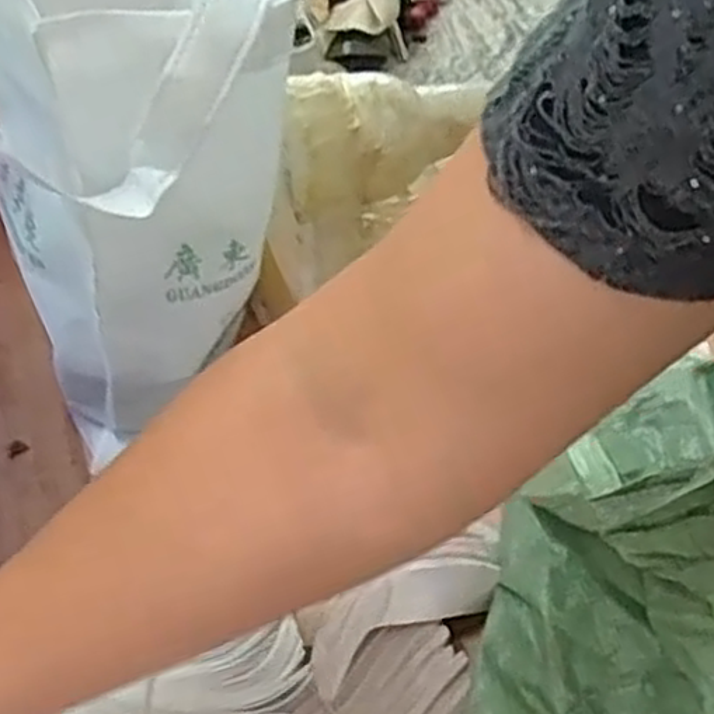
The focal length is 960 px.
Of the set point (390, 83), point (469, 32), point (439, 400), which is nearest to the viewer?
point (439, 400)

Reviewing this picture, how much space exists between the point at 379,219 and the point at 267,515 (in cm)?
29.7

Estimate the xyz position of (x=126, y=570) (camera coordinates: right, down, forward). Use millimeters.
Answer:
(-79, 74, 322)

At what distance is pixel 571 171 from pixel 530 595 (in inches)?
13.45

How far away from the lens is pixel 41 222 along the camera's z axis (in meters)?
0.480

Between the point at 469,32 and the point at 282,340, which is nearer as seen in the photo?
the point at 282,340

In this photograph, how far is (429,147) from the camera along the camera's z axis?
0.553m

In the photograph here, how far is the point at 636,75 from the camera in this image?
22.7 centimetres

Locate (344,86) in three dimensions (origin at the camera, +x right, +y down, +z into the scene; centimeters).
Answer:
(-0.7, -14.4, 52.7)

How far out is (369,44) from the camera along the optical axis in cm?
74.1

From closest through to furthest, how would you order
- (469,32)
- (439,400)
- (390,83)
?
(439,400) → (390,83) → (469,32)

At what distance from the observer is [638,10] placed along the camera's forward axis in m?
0.225

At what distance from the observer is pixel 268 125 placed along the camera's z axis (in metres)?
0.442

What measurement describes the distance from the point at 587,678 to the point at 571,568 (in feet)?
0.195

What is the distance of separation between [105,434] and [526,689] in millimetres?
302

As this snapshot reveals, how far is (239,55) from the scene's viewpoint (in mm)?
368

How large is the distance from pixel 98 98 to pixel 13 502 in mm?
294

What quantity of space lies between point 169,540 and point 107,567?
0.91 inches

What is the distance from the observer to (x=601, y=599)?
0.518 metres

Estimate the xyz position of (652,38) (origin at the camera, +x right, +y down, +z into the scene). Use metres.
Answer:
(0.066, -0.071, 0.223)

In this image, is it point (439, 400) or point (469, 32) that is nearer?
point (439, 400)

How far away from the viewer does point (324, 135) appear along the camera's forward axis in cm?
51.2
